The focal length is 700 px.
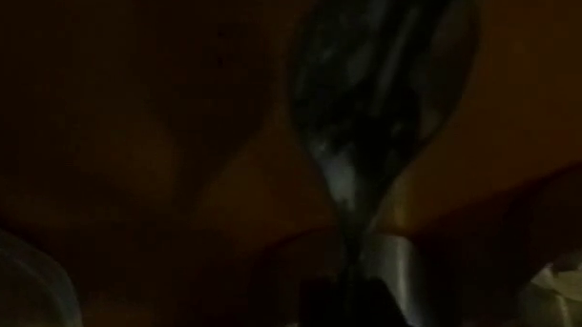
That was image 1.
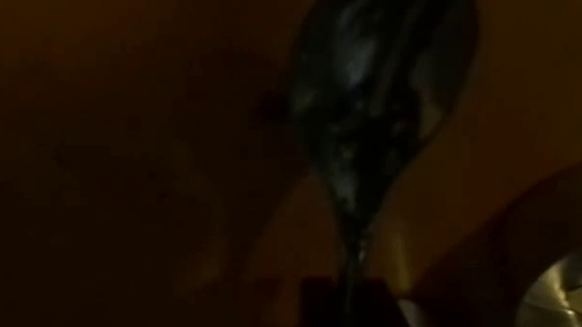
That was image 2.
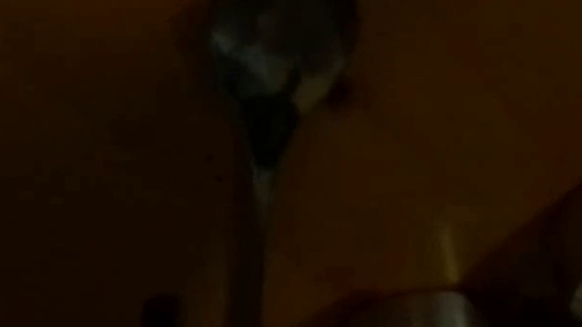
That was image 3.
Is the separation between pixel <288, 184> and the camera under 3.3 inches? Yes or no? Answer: No.
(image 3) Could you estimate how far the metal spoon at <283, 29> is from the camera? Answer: Approximately 6.1 inches.
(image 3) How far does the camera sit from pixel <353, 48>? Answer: Approximately 6.5 inches.
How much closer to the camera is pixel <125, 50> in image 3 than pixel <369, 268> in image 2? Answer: 1.6 inches.
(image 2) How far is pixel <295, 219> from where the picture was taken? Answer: Approximately 7.6 inches.
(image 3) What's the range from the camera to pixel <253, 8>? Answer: Approximately 6.1 inches.
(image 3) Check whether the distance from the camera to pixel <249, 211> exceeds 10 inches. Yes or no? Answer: No.
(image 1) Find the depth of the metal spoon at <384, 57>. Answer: Approximately 5.3 inches.
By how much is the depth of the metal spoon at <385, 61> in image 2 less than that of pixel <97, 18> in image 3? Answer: 1.1 inches.
